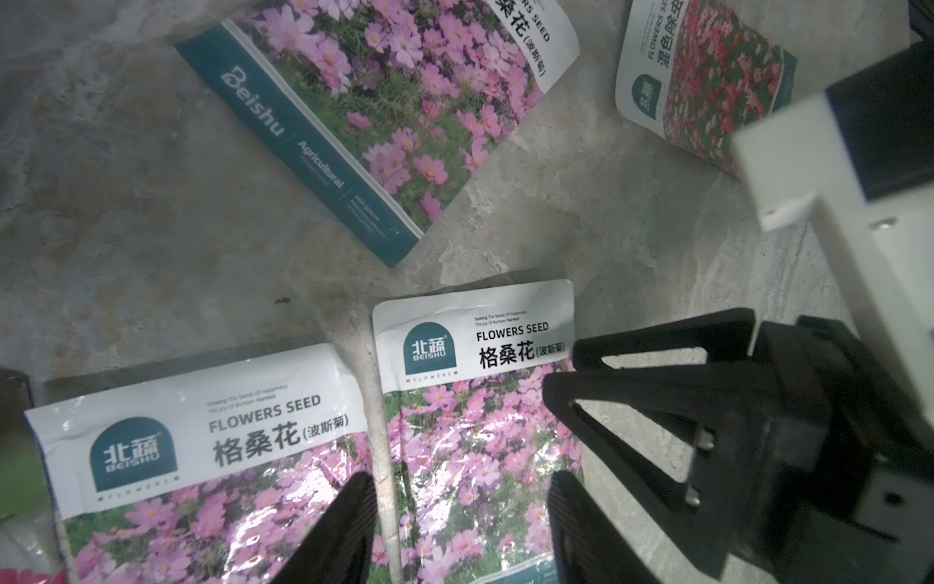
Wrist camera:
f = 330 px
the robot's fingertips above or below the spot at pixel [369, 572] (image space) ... Above
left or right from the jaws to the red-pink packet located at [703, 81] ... Right
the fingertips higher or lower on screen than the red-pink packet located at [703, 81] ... Lower
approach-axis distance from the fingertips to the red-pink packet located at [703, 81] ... 205 mm
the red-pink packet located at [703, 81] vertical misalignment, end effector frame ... Up: 112 mm
